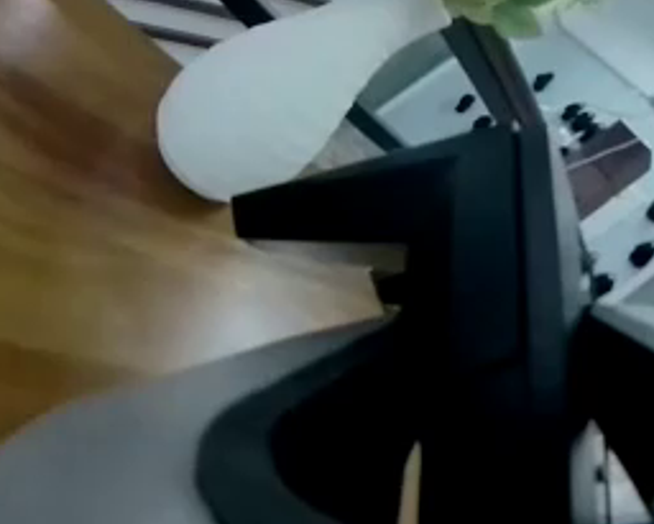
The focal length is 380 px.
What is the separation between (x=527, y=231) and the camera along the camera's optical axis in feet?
0.287

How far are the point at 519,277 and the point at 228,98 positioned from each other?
205 millimetres

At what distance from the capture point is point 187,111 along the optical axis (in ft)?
0.778

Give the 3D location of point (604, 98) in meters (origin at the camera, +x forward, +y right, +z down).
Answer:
(2.873, 2.665, -1.507)

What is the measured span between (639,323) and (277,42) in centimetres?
23.8

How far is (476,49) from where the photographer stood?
19.73 inches

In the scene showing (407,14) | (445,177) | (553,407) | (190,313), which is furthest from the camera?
(190,313)

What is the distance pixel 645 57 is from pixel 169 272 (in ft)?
13.851

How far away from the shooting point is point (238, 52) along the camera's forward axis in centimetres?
22.7

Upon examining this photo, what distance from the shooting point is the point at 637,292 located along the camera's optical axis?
279.6 cm

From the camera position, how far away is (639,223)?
2767 millimetres

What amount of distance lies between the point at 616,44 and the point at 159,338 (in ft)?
14.334

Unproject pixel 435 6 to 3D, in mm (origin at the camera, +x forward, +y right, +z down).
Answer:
(210, 61, -166)

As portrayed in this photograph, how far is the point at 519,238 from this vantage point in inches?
3.46

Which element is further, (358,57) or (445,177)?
(358,57)

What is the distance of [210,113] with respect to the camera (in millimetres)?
234

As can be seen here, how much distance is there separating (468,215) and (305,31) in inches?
7.44

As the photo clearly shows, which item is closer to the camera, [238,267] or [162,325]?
[162,325]

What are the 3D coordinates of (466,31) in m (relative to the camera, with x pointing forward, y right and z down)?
(0.470, 0.186, -0.332)

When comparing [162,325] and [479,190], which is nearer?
[479,190]

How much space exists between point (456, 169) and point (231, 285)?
0.257 meters

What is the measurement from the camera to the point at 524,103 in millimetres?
623

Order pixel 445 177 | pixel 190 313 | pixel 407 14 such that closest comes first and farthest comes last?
1. pixel 445 177
2. pixel 407 14
3. pixel 190 313
